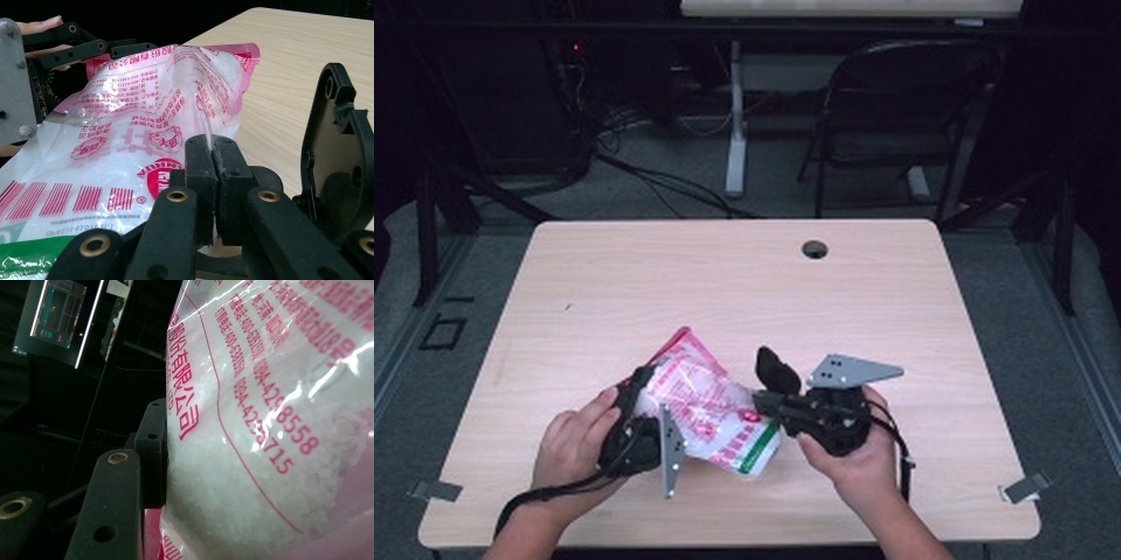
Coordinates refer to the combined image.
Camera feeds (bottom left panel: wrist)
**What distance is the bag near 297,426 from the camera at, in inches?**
2.0 in.

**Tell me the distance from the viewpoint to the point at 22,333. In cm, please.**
159.5 cm.

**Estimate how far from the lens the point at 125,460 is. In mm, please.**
75 mm.

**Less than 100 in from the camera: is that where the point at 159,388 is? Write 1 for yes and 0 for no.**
1

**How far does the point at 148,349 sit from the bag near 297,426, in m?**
1.550 m.

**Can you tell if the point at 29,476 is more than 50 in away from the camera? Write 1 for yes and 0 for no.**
1

